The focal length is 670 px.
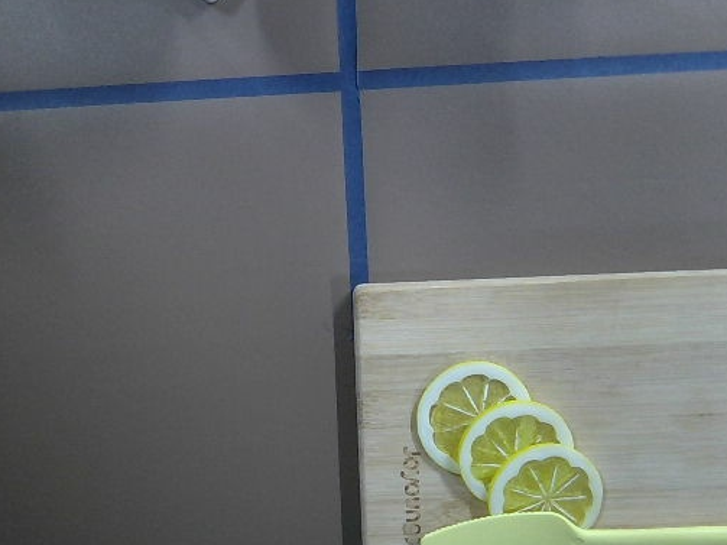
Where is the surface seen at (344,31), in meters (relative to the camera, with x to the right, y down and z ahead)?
(-0.010, -0.125, 0.353)

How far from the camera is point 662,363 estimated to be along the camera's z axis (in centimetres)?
34.7

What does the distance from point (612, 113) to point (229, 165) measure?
20.1 cm

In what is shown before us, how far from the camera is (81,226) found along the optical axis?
35.2 cm

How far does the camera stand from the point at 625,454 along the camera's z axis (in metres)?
0.348

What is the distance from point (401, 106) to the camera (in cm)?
35.5

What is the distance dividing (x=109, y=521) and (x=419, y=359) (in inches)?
7.53

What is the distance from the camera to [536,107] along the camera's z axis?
1.171 feet

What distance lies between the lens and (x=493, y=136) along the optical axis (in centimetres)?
35.7

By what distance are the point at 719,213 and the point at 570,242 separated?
7.9 cm

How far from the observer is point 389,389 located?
1.131 ft

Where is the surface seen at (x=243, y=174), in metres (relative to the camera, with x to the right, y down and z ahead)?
(-0.063, -0.052, 0.354)

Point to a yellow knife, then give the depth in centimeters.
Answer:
[591, 539], 34.4 centimeters

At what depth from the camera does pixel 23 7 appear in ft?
1.143

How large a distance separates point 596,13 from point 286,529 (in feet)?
1.040
